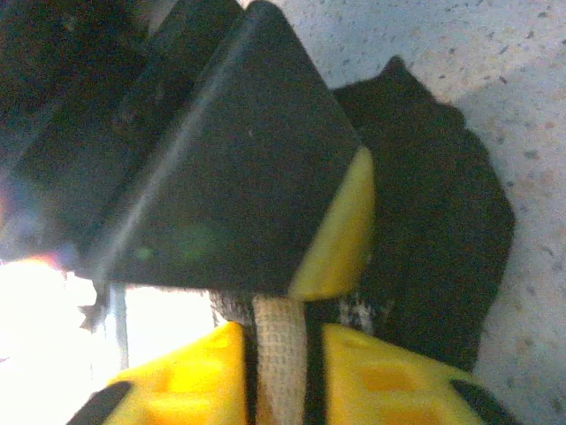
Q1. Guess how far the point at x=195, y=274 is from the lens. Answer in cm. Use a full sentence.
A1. Along the camera's viewing axis, the point at x=195, y=274 is 6.0 centimeters out.

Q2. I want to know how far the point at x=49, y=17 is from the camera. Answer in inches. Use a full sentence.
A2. The point at x=49, y=17 has a depth from the camera of 1.9 inches.

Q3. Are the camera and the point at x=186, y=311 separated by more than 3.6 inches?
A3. yep

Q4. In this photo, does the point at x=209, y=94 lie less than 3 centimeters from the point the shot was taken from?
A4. nope

